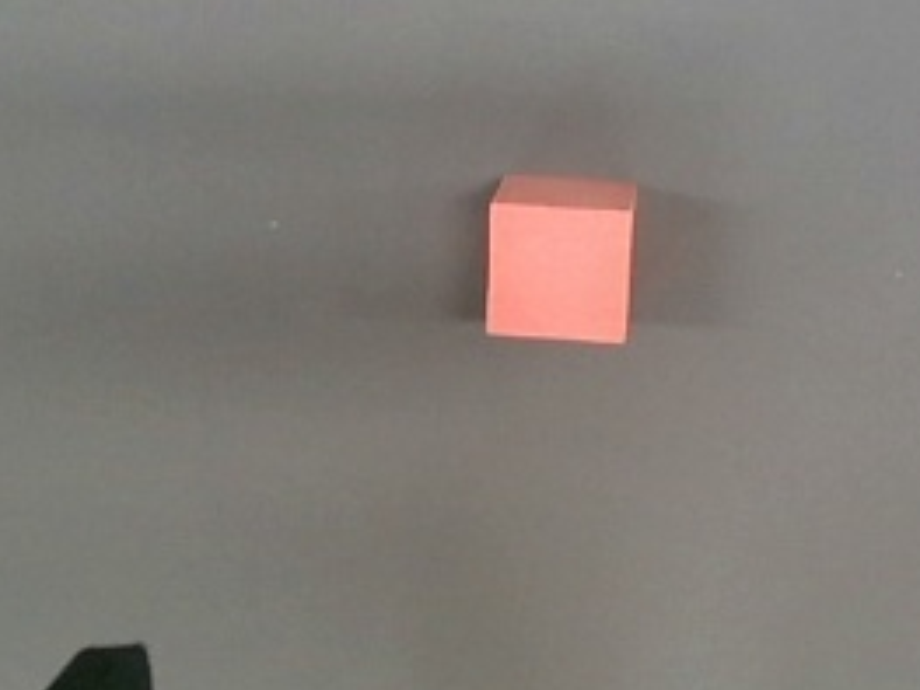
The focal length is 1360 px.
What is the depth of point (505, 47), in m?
0.628
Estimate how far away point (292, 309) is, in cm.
65.8
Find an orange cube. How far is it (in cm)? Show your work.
Pixel: (561, 264)
Edges: (554, 342), (566, 178)
Size in the image = √((566 - 554)² + (342 - 178)²) = 164 px
Real size ≈ 7.4 cm
Depth = focal length × real size / size in the image = 1360 × 7.4 / 164 = 61.4 cm
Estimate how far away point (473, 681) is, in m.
0.700
